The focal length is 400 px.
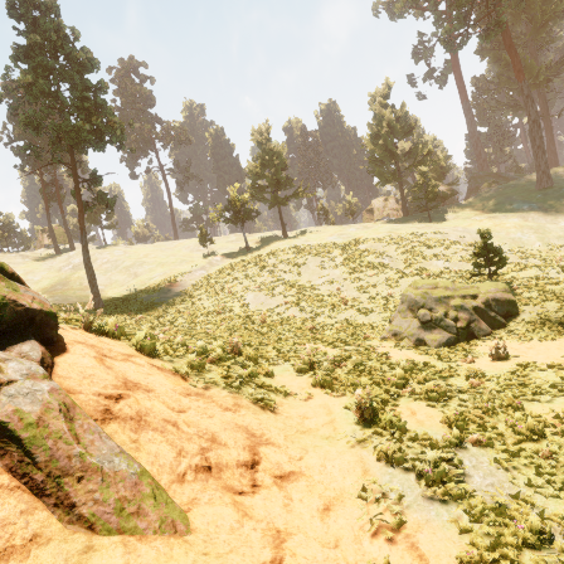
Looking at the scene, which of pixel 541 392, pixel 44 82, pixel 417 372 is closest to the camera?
pixel 541 392

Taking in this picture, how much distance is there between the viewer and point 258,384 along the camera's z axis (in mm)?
11059

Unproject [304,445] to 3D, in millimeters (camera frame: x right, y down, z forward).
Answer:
(488, 3671, 8682)

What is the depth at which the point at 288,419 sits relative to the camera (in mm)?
9626

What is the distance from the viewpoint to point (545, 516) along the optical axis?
22.4ft

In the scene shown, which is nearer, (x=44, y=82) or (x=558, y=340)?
(x=558, y=340)

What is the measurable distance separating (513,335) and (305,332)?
30.9ft

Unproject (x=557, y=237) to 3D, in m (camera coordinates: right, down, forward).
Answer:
(22.98, -3.55, 34.33)

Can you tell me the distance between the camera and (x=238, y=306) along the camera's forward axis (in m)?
28.6

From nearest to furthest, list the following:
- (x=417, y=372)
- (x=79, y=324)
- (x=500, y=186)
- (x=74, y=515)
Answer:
(x=74, y=515), (x=79, y=324), (x=417, y=372), (x=500, y=186)

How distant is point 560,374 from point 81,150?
37.4 metres

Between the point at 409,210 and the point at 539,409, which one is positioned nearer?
the point at 539,409

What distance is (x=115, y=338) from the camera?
1031cm

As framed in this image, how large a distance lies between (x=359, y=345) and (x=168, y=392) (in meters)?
10.6

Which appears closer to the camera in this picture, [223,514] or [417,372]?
[223,514]

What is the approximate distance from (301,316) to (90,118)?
23388 millimetres

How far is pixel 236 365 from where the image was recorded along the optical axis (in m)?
12.6

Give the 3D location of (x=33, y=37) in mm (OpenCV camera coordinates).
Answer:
(-17243, -16742, 29748)

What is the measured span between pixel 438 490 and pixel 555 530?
194 centimetres

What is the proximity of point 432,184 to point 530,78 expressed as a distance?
3512 cm

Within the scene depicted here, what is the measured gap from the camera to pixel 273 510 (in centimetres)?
657

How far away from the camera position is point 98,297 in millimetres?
32631

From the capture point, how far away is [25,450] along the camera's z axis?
5.27m
